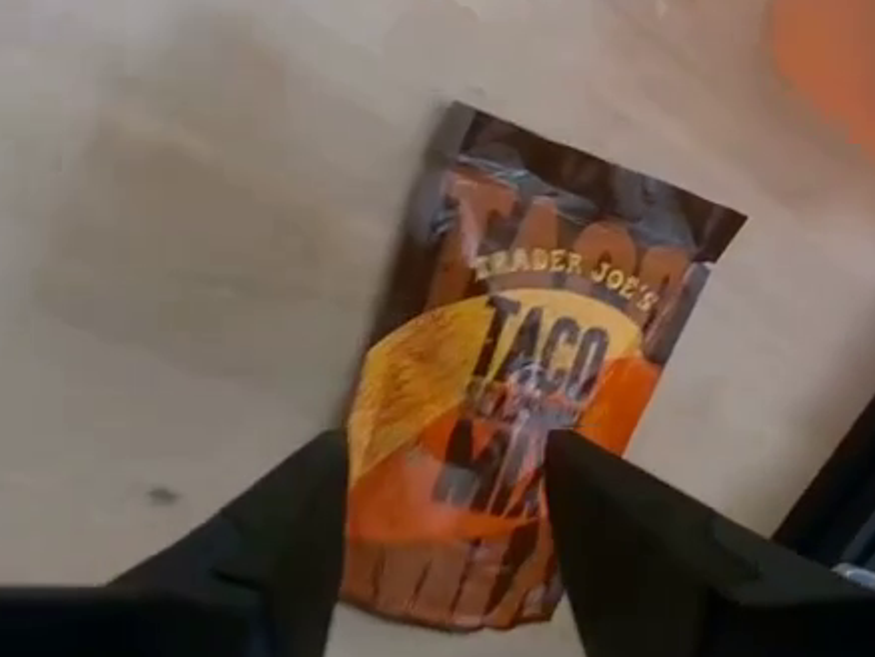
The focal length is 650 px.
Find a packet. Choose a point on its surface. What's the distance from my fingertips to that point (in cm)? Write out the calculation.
Where the fingertips would meet: pixel (448, 454), depth ≈ 10.9 cm
Packet: pixel (562, 248), depth ≈ 15.7 cm
Ahead = object depth - fingertip depth = 15.7 - 10.9 = 4.8 cm
Right of the fingertips ≈ 3.2 cm
Down from the fingertips ≈ -4.2 cm
Distance = √(ahead² + right² + down²) = √(4.8² + 3.2² + (-4.2)²) = 7.1 cm
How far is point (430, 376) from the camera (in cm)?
15.8
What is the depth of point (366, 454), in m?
0.162
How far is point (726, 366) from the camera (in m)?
0.189
